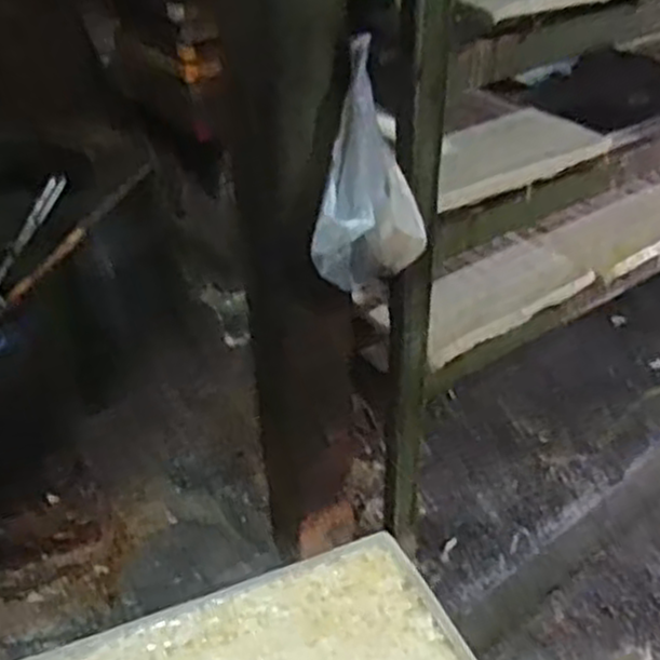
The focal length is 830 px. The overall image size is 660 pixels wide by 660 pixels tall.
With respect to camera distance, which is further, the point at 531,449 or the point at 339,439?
the point at 531,449

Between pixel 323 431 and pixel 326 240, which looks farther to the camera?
pixel 323 431

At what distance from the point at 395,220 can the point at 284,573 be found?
60.2cm

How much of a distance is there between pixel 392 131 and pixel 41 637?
1396mm

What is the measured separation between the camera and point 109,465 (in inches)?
86.15

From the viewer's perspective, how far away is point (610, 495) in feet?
7.457

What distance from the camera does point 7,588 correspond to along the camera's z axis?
6.503 feet

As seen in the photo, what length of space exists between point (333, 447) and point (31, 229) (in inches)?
36.60

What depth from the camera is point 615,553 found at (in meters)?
2.093

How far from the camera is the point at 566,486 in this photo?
7.558 ft

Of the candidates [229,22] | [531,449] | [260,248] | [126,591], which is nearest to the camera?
[229,22]

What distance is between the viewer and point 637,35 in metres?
2.391

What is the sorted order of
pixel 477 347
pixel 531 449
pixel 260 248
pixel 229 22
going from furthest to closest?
pixel 531 449, pixel 477 347, pixel 260 248, pixel 229 22

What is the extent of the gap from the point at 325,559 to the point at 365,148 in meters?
0.666

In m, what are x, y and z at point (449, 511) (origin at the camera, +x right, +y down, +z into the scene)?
(0.320, 0.485, 2.182)

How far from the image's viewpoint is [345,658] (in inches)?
37.97

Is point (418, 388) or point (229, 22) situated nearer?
point (229, 22)

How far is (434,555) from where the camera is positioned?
6.827 ft

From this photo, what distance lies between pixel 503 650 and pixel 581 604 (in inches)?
9.95

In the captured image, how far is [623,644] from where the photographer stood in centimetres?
181.8

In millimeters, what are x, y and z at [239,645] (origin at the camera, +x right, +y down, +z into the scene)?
(-108, 377, 973)

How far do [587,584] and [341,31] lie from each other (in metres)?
1.422

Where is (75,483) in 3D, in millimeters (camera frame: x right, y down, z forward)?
(-653, 395, 2113)
